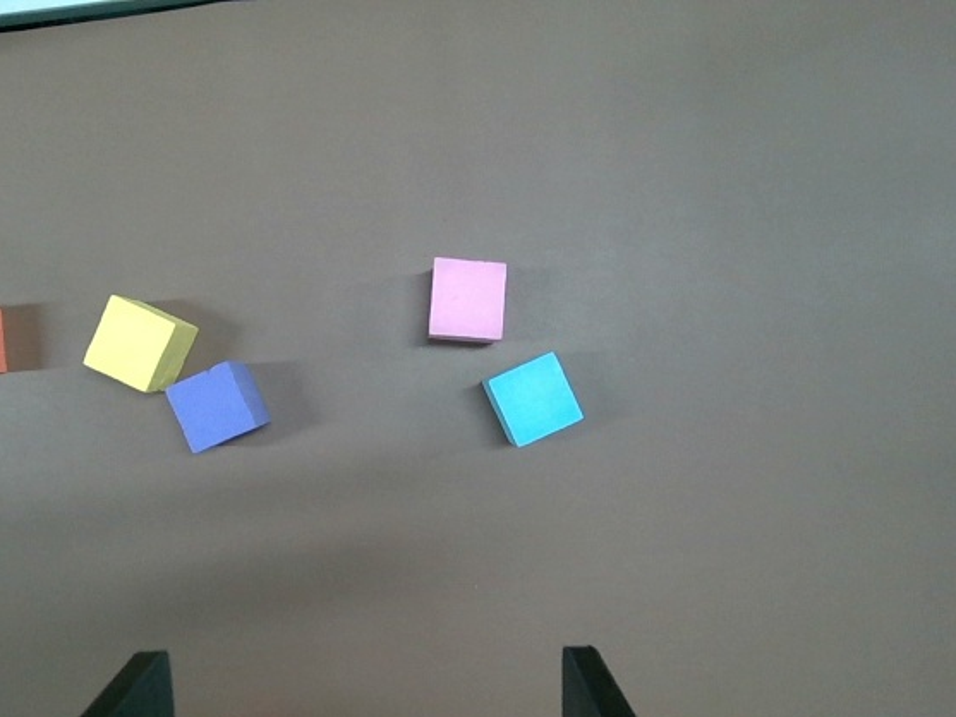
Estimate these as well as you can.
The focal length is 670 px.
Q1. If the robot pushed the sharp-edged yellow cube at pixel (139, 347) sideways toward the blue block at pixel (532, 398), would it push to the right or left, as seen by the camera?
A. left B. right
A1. B

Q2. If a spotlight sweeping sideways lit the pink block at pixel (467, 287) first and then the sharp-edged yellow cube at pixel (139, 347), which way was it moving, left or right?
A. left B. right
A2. A

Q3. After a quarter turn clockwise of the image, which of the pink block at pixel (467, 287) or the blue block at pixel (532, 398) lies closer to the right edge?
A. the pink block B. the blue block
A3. A

